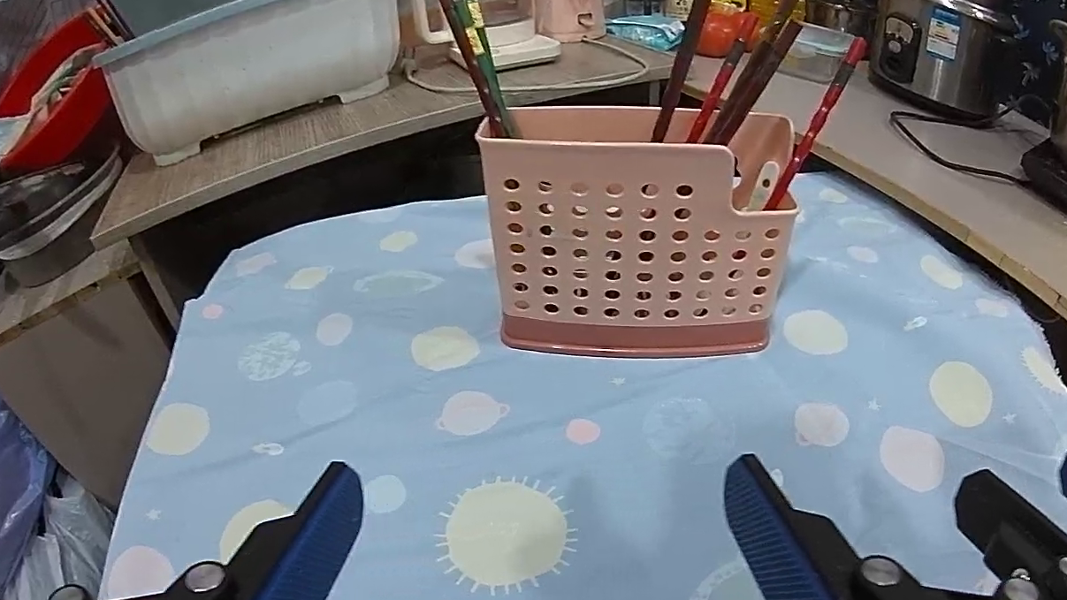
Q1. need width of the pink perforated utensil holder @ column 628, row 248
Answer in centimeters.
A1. Probably around 18.1 centimeters.

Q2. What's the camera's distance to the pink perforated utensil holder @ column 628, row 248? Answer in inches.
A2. I'd estimate 12.2 inches.

